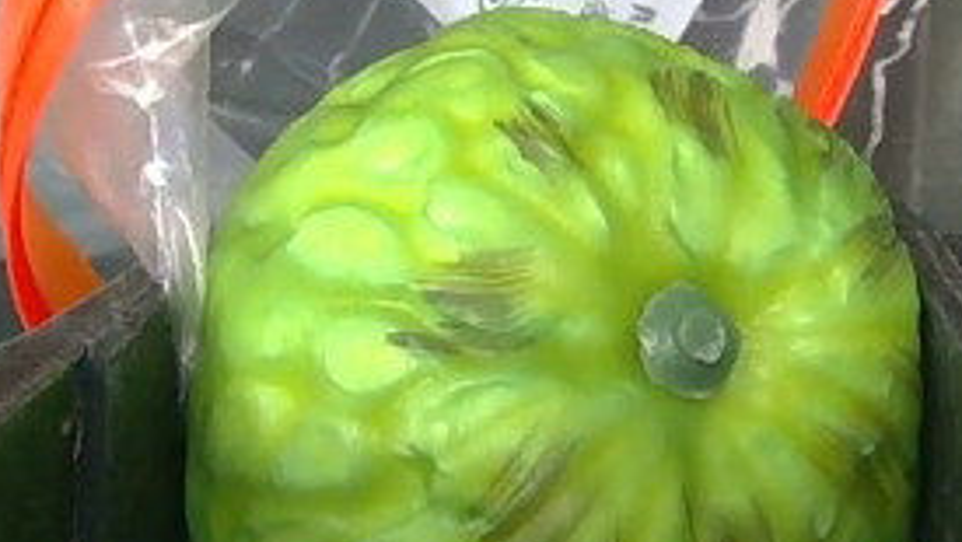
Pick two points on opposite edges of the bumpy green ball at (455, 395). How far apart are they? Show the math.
True size ≈ 6.1 cm
Edge pixels: (190, 395), (918, 395)
Size in pixels = 918 − 190 = 728 px
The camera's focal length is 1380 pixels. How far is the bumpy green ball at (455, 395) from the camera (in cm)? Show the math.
Distance = focal length × true size / size in pixels = 1380 × 6.1 / 728 = 11.6 cm
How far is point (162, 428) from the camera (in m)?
0.107
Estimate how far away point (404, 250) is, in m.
0.107
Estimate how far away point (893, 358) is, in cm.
12.0
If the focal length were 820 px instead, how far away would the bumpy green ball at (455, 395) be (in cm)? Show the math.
Distance = focal length × true size / size in pixels = 820 × 6.1 / 728 = 6.9 cm
